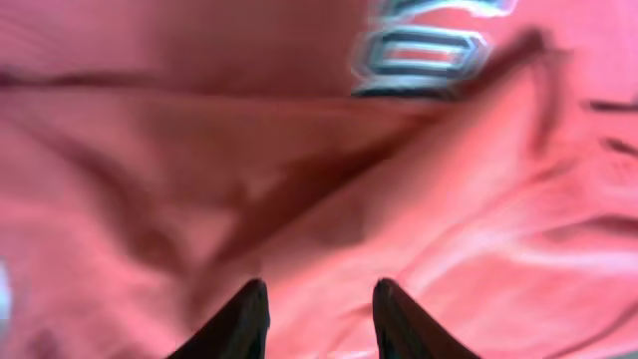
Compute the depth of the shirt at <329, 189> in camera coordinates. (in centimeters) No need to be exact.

13

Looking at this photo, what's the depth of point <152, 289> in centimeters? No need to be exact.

13

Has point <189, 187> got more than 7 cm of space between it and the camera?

Yes.

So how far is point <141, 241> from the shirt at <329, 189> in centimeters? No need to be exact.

7

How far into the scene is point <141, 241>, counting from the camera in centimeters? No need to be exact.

12

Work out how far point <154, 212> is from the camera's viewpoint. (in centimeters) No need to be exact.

12

